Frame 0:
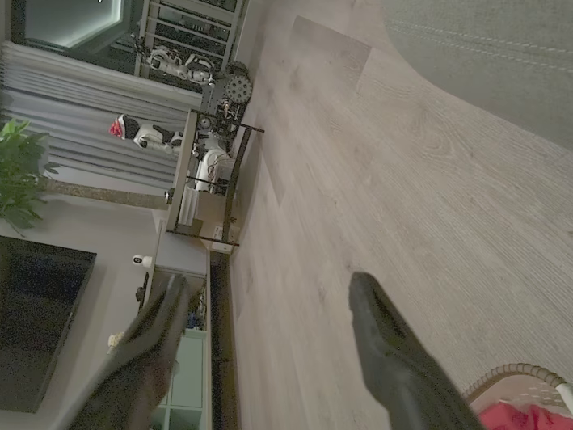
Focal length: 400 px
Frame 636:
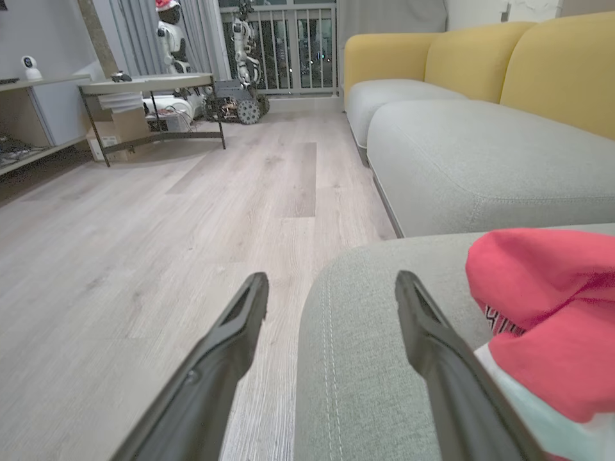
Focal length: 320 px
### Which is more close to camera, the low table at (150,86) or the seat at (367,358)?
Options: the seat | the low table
the seat

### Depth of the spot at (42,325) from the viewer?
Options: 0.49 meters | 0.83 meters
0.83 meters

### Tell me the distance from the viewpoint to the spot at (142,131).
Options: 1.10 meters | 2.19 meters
2.19 meters

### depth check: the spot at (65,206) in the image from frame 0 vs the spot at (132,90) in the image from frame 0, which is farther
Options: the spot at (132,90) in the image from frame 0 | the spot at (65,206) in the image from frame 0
the spot at (132,90) in the image from frame 0

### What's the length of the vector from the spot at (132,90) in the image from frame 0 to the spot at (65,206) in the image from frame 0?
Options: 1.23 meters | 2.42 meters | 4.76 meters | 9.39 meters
1.23 meters

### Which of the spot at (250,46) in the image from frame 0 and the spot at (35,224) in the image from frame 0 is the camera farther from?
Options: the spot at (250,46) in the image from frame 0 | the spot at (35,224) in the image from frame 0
the spot at (250,46) in the image from frame 0

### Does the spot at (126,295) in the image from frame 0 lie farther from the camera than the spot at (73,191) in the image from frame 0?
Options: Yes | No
No

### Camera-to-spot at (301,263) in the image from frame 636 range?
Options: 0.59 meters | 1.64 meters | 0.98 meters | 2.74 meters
0.98 meters

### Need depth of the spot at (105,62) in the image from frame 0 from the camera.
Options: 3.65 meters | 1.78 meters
3.65 meters

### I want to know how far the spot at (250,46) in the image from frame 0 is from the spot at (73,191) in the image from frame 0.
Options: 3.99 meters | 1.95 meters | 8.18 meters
1.95 meters

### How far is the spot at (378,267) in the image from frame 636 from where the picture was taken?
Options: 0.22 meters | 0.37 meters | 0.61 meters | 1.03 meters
0.37 meters

